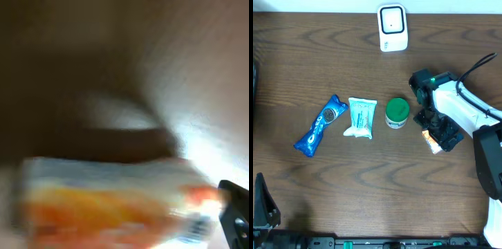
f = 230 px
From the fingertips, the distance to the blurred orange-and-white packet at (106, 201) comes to 0.6 inches.
